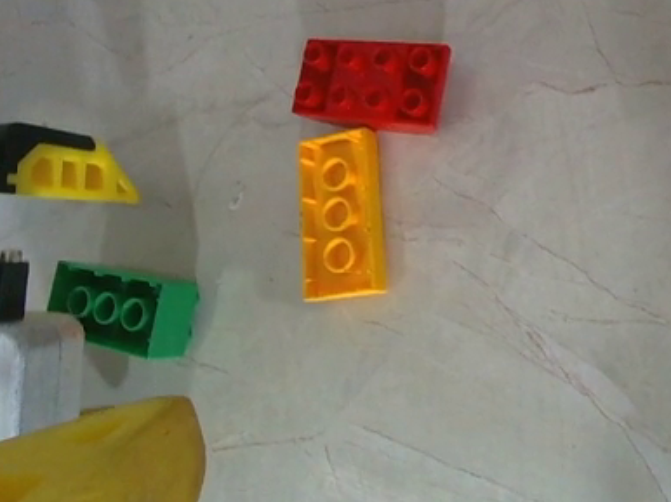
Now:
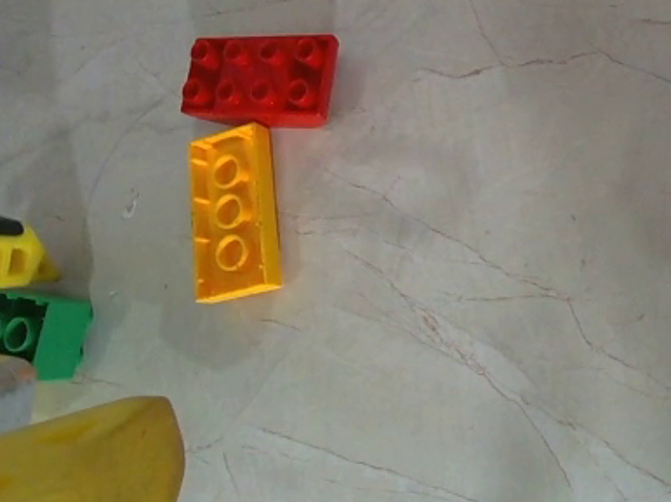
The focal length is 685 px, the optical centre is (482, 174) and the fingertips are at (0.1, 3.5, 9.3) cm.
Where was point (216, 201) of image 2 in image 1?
[324, 202]
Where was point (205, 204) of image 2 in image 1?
[314, 204]
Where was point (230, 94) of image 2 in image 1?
[342, 99]
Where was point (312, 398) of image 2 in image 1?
[413, 402]
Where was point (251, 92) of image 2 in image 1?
[363, 98]
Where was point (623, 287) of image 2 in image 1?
out of view
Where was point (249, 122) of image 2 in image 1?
[359, 126]
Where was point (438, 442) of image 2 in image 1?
[539, 456]
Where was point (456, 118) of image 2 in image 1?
[567, 135]
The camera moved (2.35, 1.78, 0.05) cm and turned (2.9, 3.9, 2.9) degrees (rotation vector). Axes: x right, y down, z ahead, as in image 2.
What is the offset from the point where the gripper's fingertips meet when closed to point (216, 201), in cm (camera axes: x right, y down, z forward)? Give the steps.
In image 1: (324, 202)
Lens distortion: small
Corrected for the turn = (324, 202) rotated by (-2.9, -3.9, -2.9) degrees = (276, 247)
Shift in x = 276 - 216 = 60 px
Pixels from centre = 276 - 482 = -206 px
Depth = (focal length * move right - pixels from centre * move ahead) / shift = (685 * 2.35 - (-206) * 0.05) / 60 = (1609.75 - (-10.3)) / 60 = 1620.05 / 60 = 27.0 cm
Right of the camera = (x - centre x) * depth / focal length = (216 - 482) * 27.0 / 685 = -10.5 cm
Down from the camera = (y - centre y) * depth / focal length = (201 - 174) * 27.0 / 685 = 1.1 cm
From the fingertips = (right, down, depth) - fingertips = (-10.5, 1.1, 27.0) - (0.1, 3.5, 9.3) = (-10.6, -2.4, 17.7) cm
Between the fingers? no
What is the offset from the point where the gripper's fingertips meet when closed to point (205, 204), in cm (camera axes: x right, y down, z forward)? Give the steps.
In image 1: (314, 204)
Lens distortion: small
Corrected for the turn = (314, 204) rotated by (-2.9, -3.9, -2.9) degrees = (266, 250)
Shift in x = 266 - 205 = 61 px
Pixels from centre = 266 - 482 = -216 px
Depth = (focal length * move right - pixels from centre * move ahead) / shift = (685 * 2.35 - (-216) * 0.05) / 61 = (1609.75 - (-10.8)) / 61 = 1620.55 / 61 = 26.6 cm
Right of the camera = (x - centre x) * depth / focal length = (205 - 482) * 26.6 / 685 = -10.8 cm
Down from the camera = (y - centre y) * depth / focal length = (204 - 174) * 26.6 / 685 = 1.2 cm
From the fingertips = (right, down, depth) - fingertips = (-10.8, 1.2, 26.6) - (0.1, 3.5, 9.3) = (-10.9, -2.3, 17.3) cm
Between the fingers? no
